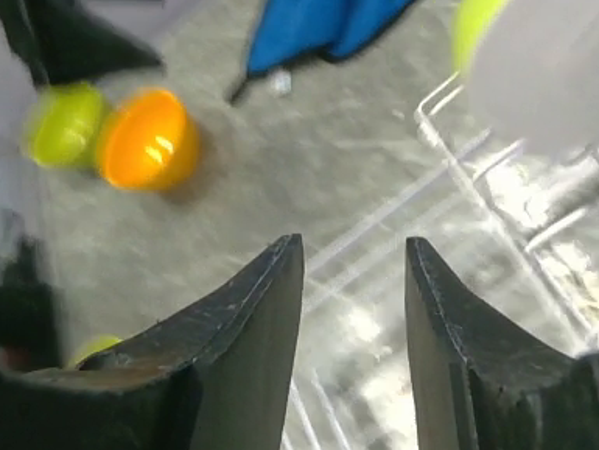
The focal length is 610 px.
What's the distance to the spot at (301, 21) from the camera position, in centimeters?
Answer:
Approximately 62.7 cm
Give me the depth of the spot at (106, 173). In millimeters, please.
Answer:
Approximately 667 mm
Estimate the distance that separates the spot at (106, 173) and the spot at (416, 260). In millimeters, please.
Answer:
Approximately 589 mm
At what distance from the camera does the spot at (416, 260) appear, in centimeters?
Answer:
Approximately 12.6 cm
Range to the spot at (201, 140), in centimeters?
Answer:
Approximately 69.0 cm
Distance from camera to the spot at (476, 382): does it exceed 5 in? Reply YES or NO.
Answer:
NO
